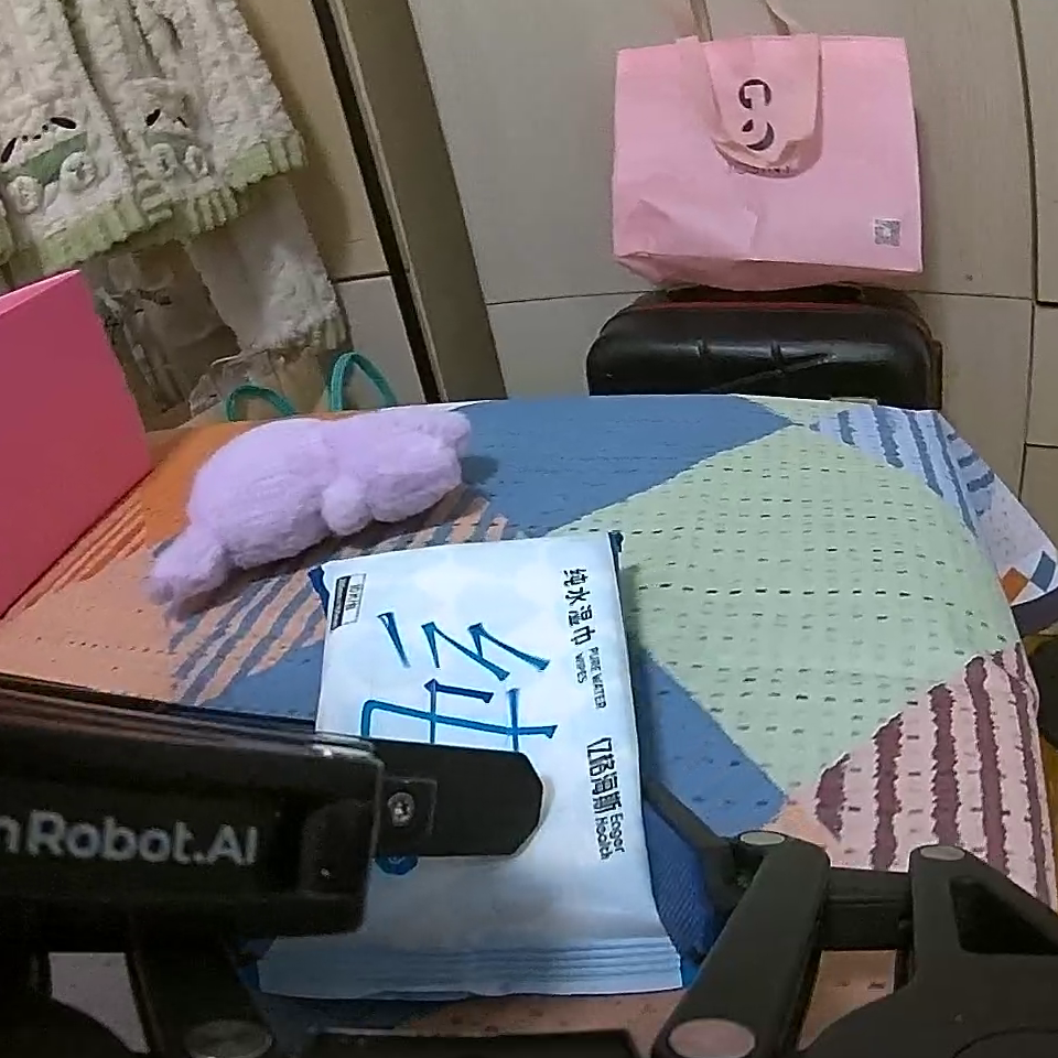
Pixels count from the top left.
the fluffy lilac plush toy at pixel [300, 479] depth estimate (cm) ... 25.8
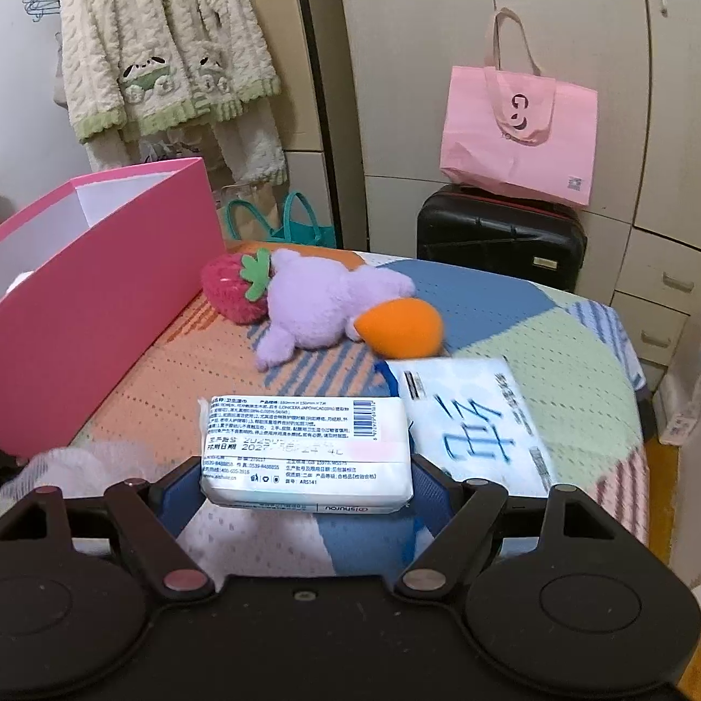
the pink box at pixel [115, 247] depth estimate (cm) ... 24.1
